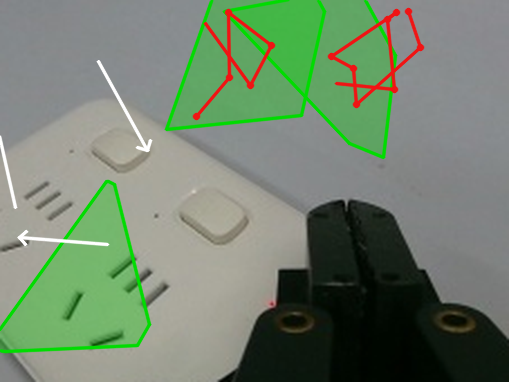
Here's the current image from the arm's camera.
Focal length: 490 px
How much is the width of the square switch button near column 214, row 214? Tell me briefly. Just about 1.2 cm.
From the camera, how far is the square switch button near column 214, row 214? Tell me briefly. Depth: 12.6 cm.
